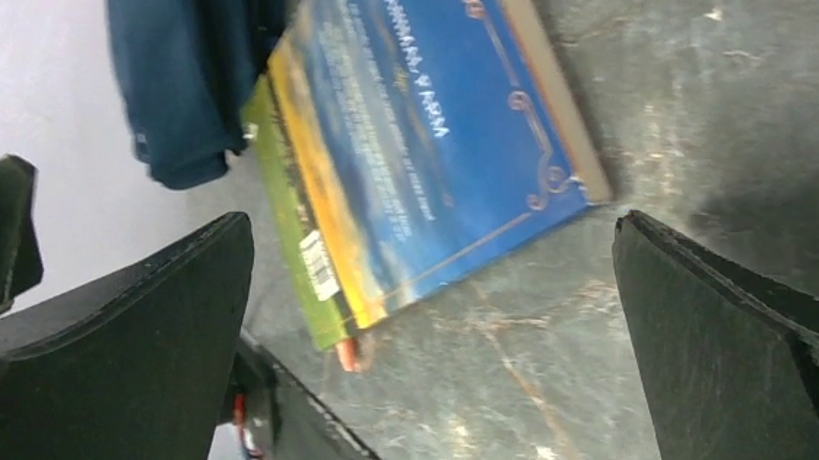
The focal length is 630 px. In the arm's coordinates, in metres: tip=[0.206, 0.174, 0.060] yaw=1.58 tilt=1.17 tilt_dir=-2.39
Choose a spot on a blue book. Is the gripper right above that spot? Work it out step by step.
Blue book: at (422, 146)
Spot straight below the gripper: (567, 202)
Gap right in the image ≈ -0.068 m
Gap up in the image ≈ 0.008 m
Image right, in the arm's axes = (cos(yaw), sin(yaw)) = (cos(1.58), sin(1.58)) = (-0.009, 1.000)
Image up, in the arm's axes = (-sin(yaw), cos(yaw)) = (-1.000, -0.009)
Move = gap right · image right + gap up · image up = -0.068 · (-0.009, 1.000) + 0.008 · (-1.000, -0.009) = (-0.007, -0.068) m
Target = tip + move = (0.206, 0.174) + (-0.007, -0.068) = (0.199, 0.106) m
Length of the move = √((-0.007)² + (-0.068)²) = 0.068 m
Lined up (within 0.02 m)? 0.068 ≥ 0.02, so no
